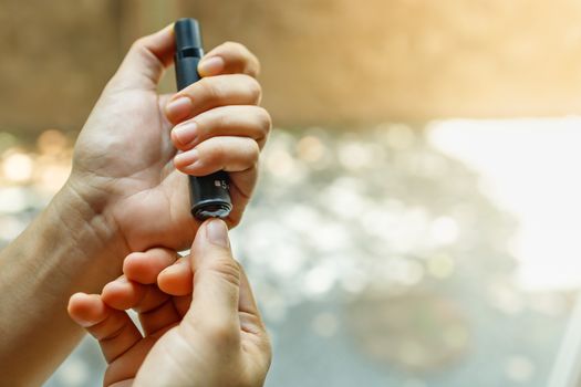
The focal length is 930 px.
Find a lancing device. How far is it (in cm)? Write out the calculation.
Location: (187, 74)
Endpoints: (183, 19), (214, 216)
Apparent size = sqrt((214 - 183)^2 + (216 - 19)^2) = 199 px
Actual size: about 10.2 cm
Distance = focal length * actual size / apparent size = 930 * 10.2 / 199 = 47.7 cm
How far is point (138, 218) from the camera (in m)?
0.498
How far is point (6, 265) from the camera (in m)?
0.515
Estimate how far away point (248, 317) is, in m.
0.459
